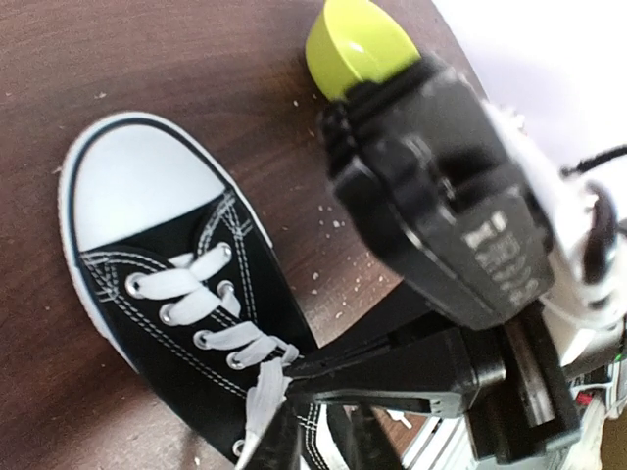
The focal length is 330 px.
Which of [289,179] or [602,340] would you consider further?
[289,179]

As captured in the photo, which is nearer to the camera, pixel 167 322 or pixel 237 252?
pixel 167 322

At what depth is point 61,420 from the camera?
0.102m

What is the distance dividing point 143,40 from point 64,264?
0.138 m

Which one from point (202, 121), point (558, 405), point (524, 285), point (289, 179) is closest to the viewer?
point (524, 285)

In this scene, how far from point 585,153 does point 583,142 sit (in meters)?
0.022

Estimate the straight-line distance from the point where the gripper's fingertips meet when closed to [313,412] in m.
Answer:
0.061

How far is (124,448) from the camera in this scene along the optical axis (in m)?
0.117

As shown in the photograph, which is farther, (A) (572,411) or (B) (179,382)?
(B) (179,382)

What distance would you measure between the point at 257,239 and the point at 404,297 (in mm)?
75

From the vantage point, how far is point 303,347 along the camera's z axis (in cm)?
15.9

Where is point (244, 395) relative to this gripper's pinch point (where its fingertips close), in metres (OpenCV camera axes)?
(-0.035, 0.013, 0.039)

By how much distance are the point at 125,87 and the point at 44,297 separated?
11.7 centimetres

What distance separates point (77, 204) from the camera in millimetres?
100

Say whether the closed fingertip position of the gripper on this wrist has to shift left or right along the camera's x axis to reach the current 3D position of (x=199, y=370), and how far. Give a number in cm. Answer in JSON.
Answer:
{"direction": "left", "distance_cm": 5.1}

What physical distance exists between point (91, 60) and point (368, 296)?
0.768ft

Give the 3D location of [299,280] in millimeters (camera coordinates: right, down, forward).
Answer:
(-14, 21, 196)

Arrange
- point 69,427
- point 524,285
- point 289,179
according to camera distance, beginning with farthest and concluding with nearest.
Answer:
1. point 289,179
2. point 69,427
3. point 524,285

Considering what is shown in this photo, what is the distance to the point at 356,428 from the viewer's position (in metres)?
0.074

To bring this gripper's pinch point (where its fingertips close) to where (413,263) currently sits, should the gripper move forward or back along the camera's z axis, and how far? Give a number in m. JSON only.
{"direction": "back", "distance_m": 0.050}

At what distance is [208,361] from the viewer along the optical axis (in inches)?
4.86

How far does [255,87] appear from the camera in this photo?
0.200m

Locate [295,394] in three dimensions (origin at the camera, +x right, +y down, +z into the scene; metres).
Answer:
(-0.011, 0.059, 0.122)

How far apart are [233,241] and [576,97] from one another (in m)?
0.646

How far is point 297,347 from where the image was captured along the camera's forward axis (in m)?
0.157

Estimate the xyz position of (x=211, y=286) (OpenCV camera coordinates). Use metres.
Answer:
(-0.046, 0.017, 0.132)

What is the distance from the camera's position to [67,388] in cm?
10.8
